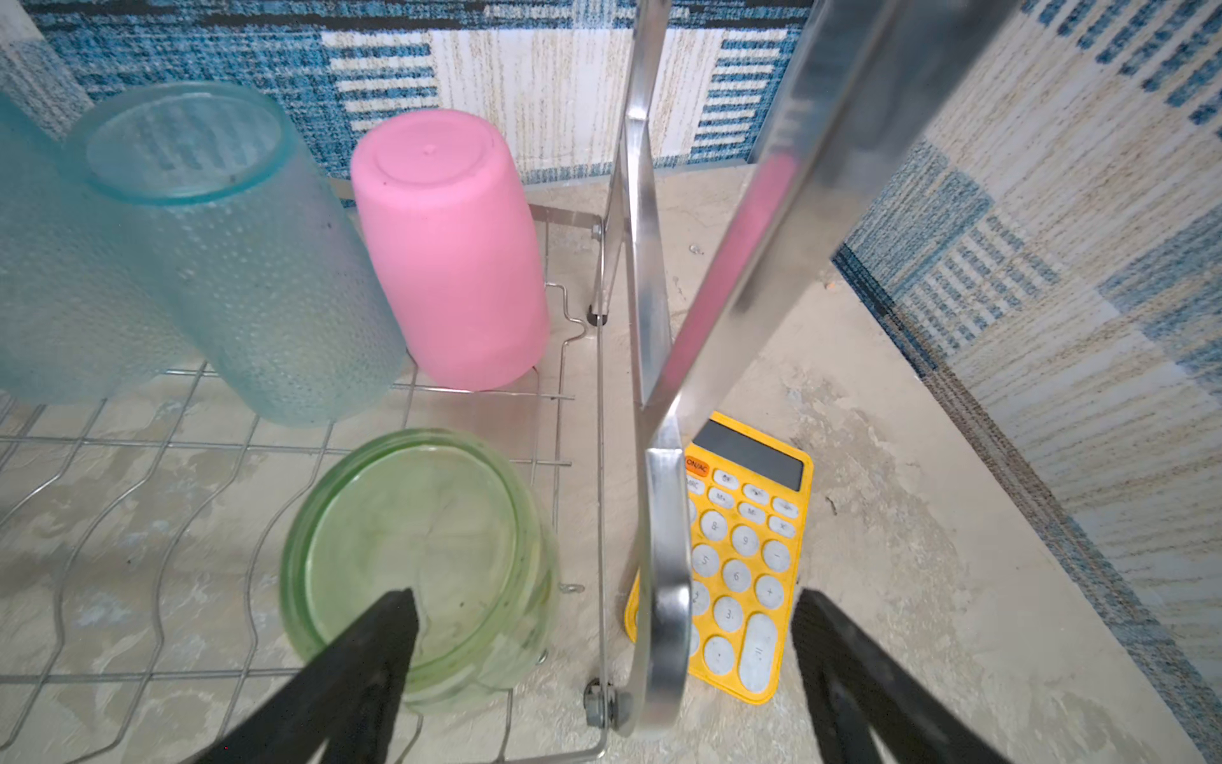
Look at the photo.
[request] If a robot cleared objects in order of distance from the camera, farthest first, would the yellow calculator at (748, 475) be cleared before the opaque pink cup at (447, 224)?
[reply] yes
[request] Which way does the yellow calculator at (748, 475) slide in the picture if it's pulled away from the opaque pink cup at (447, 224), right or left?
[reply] right
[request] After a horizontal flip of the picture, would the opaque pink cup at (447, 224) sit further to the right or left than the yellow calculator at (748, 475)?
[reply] right
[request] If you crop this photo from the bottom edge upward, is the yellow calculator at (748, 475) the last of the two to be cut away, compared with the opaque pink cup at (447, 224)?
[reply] no
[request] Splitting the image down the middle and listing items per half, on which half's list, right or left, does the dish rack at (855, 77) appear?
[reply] right
